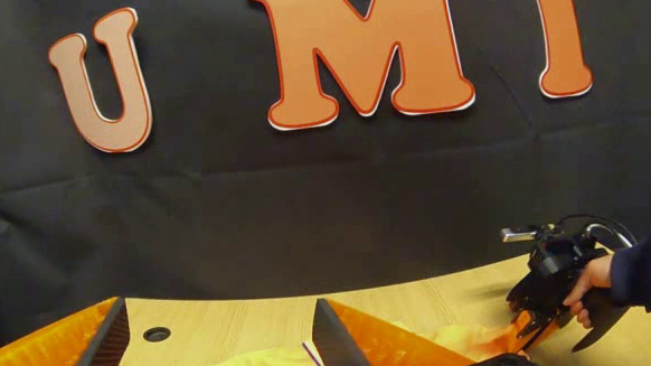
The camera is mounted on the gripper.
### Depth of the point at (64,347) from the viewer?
8.8 cm

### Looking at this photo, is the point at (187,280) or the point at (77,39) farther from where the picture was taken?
the point at (187,280)

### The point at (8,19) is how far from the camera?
53.2 cm

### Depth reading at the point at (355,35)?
58.9 cm

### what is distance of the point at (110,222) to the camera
68.5 cm

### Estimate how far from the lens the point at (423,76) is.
61.5 cm

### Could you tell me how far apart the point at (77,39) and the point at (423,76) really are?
71.3 cm

